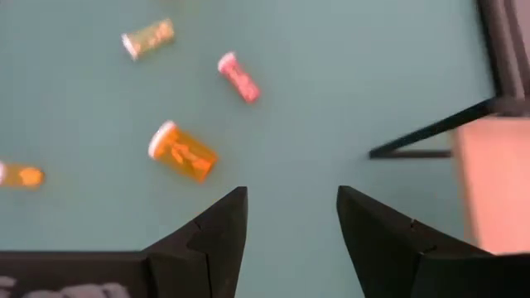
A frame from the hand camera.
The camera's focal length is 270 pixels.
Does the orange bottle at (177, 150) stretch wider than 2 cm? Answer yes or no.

Yes.

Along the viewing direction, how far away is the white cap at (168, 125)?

Along the camera's viewing axis, the white cap at (168, 125) is 30.3 cm out.

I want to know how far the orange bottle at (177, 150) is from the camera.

The orange bottle at (177, 150) lies at roughly 30.2 cm from the camera.

